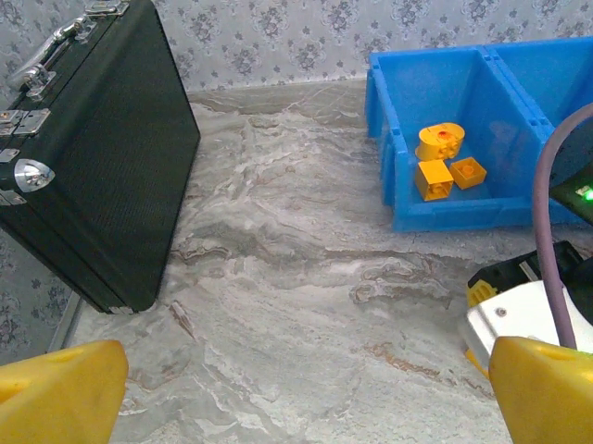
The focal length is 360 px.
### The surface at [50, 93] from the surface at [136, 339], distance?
approx. 24.2 cm

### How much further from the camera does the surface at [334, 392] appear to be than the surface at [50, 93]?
approx. 5.1 cm

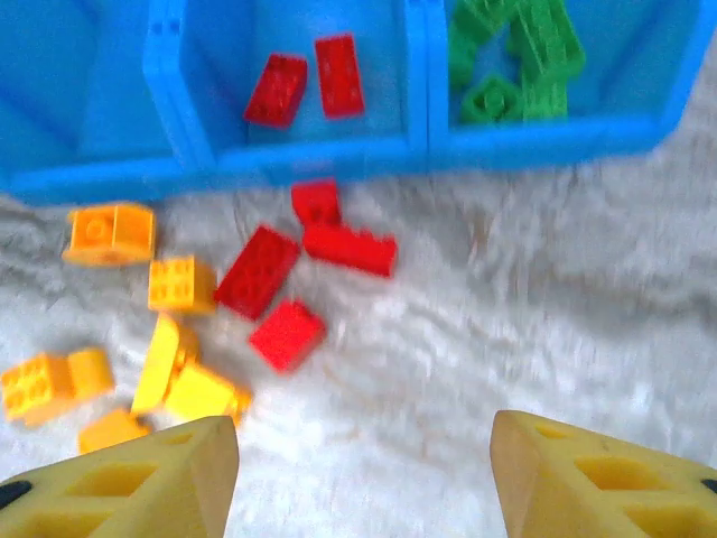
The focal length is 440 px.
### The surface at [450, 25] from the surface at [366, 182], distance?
approx. 13.3 cm

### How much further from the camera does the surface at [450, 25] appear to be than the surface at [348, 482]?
approx. 4.7 cm

